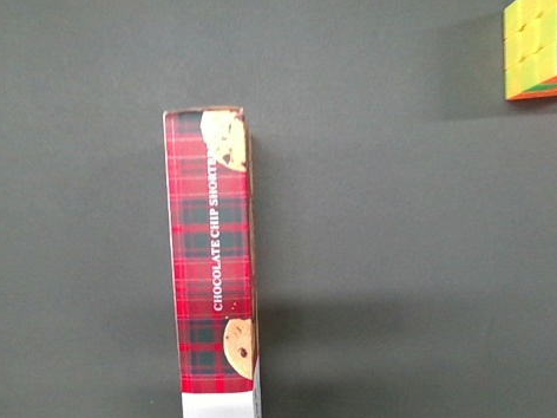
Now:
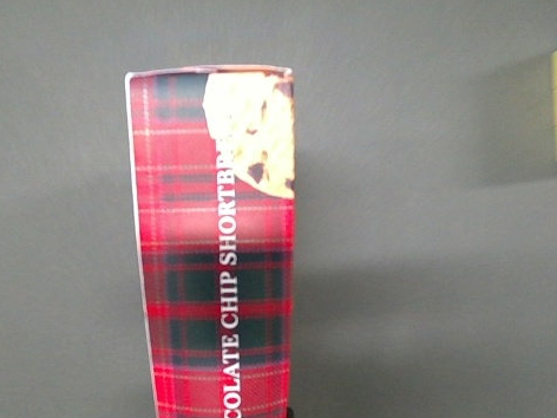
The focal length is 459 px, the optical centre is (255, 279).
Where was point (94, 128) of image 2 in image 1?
[131, 81]
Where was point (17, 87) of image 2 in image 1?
[73, 48]
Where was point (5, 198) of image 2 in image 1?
[58, 133]
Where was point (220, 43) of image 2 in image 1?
[227, 22]
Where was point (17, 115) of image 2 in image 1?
[72, 69]
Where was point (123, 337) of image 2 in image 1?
[144, 243]
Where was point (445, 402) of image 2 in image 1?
[388, 300]
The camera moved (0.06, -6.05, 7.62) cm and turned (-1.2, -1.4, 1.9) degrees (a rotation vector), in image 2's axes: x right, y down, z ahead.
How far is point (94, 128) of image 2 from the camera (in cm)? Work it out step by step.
Same point in image 1: (131, 81)
Lens distortion: small
Corrected for the turn = (131, 81) rotated by (1.2, 1.4, -1.9) degrees = (135, 75)
Parallax in y = 75 − 128 = -53 px
Pixels from centre = 75 − 279 = -204 px
Depth = (focal length × move down − pixels from centre × move ahead) ÷ parallax = (459 × (-6.05) − (-204) × 7.62) ÷ (-53) = (-2776.95 − (-1554.48)) ÷ (-53) = -1222.47 ÷ (-53) = 23.1 cm
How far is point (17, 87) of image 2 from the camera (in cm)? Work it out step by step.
Same point in image 1: (73, 48)
Lens distortion: small
Corrected for the turn = (73, 48) rotated by (1.2, 1.4, -1.9) degrees = (76, 44)
Parallax in x = 76 − 17 = 59 px
Pixels from centre = 76 − 255 = -179 px
Depth = (focal length × move right − pixels from centre × move ahead) ÷ parallax = (459 × 0.06 − (-179) × 7.62) ÷ 59 = (27.54 − (-1363.98)) ÷ 59 = 1391.52 ÷ 59 = 23.6 cm
